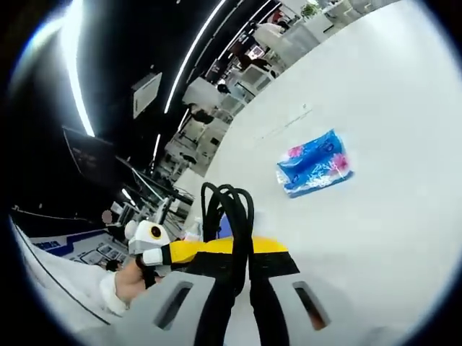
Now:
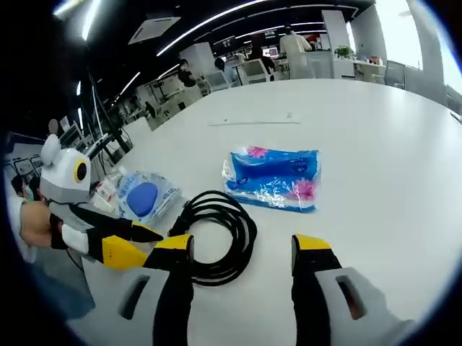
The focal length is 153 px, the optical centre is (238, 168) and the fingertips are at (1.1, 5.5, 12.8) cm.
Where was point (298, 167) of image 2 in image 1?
[327, 148]
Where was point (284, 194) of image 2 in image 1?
[327, 173]
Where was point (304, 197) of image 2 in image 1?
[342, 168]
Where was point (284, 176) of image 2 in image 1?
[321, 159]
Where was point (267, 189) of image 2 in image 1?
[314, 176]
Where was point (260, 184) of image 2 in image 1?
[308, 174]
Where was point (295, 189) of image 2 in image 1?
[333, 165]
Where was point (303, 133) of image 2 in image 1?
[321, 115]
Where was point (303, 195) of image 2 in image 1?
[341, 167]
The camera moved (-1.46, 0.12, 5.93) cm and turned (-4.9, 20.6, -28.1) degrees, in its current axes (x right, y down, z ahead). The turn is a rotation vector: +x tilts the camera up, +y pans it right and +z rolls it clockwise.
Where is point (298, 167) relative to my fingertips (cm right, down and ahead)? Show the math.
Match in image 1: (327, 148)
Lens distortion: too large to triangulate
Depth by eye: about 18.7 cm
Right of the camera: about 7.7 cm
Down from the camera: about -0.1 cm
Offset = (right, down, depth) - fingertips = (7.7, -0.1, 18.7) - (1.1, 5.5, 12.8) = (6.6, -5.6, 5.9) cm
Would closing now pinch that exact spot? no
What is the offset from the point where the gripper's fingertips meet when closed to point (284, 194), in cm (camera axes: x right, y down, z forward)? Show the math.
Match in image 1: (327, 173)
Lens distortion: too large to triangulate
Depth by eye: about 18.5 cm
Right of the camera: about 5.7 cm
Down from the camera: about 3.3 cm
Offset = (right, down, depth) - fingertips = (5.7, 3.3, 18.5) - (1.1, 5.5, 12.8) = (4.6, -2.2, 5.7) cm
Would closing now pinch that exact spot? no
